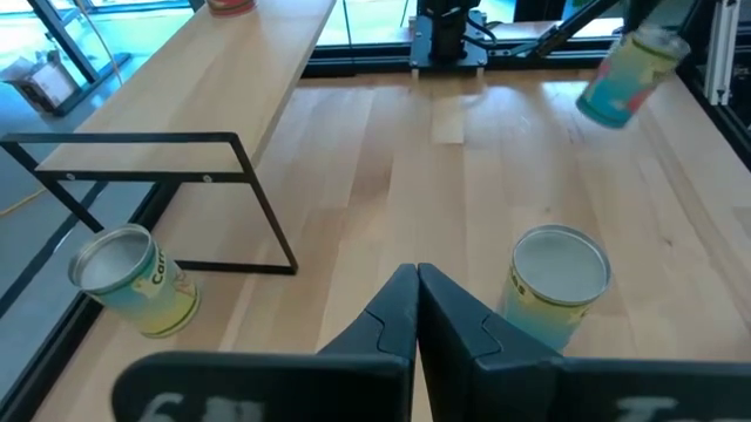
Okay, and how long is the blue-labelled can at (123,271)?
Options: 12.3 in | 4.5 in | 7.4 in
4.5 in
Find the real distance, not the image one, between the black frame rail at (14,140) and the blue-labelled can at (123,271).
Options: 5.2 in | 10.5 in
5.2 in
